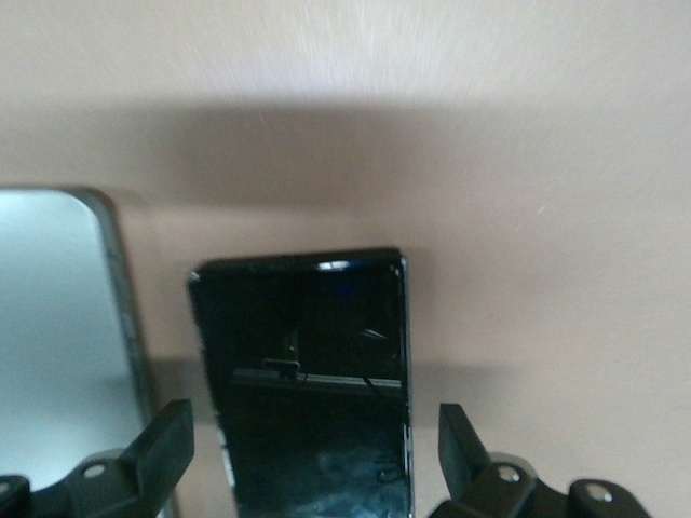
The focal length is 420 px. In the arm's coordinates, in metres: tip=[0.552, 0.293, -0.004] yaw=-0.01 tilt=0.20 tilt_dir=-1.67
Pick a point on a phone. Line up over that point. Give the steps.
Phone: at (309, 377)
Where the gripper would land: (320, 412)
Error right in the image ≈ -0.002 m
Error up in the image ≈ 0.026 m
Image right, in the arm's axes = (cos(yaw), sin(yaw)) = (cos(-0.01), sin(-0.01)) = (1.000, -0.010)
Image up, in the arm's axes = (-sin(yaw), cos(yaw)) = (0.010, 1.000)
Move = error right × image right + error up × image up = -0.002 × (1.000, -0.010) + 0.026 × (0.010, 1.000) = (-0.002, 0.026) m
Goal = tip + move = (0.552, 0.293) + (-0.002, 0.026) = (0.550, 0.319) m
Distance to move = √((-0.002)² + 0.026²) = 0.026 m
Already lined up (within 0.02 m)? 0.026 ≥ 0.02, so no
